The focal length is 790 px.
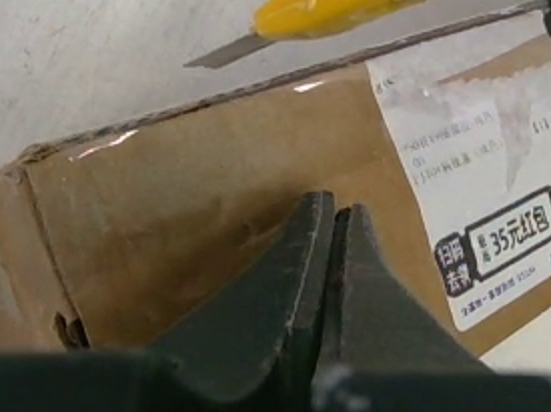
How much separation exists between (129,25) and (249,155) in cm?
8.6

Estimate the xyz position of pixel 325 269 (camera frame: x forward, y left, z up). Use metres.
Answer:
(0.109, -0.007, -0.008)

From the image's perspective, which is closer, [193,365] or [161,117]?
[193,365]

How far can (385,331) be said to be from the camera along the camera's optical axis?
86mm

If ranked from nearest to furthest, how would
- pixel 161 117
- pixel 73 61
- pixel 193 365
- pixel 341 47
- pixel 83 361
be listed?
pixel 83 361 → pixel 193 365 → pixel 161 117 → pixel 73 61 → pixel 341 47

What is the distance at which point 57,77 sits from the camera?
8.04 inches

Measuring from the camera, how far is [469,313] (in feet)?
0.569

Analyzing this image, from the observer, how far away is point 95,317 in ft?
0.436

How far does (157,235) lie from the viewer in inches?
5.41

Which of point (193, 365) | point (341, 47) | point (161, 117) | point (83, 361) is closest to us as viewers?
point (83, 361)

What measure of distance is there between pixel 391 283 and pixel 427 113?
0.076m

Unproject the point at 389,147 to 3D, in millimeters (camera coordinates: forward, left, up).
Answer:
(163, -24, 12)

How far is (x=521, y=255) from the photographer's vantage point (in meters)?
0.182

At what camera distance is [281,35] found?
12.9 cm

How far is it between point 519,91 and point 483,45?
0.015m

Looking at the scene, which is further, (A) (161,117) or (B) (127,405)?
(A) (161,117)

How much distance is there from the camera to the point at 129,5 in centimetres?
21.5

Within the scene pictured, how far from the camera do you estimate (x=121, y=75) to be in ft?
0.699

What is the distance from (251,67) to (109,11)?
4.4 centimetres

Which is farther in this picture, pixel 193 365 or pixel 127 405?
pixel 193 365

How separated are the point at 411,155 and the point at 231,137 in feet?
0.139

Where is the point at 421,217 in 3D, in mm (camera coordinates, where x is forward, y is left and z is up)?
(167, -31, -2)

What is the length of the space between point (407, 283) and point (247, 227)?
0.129 feet
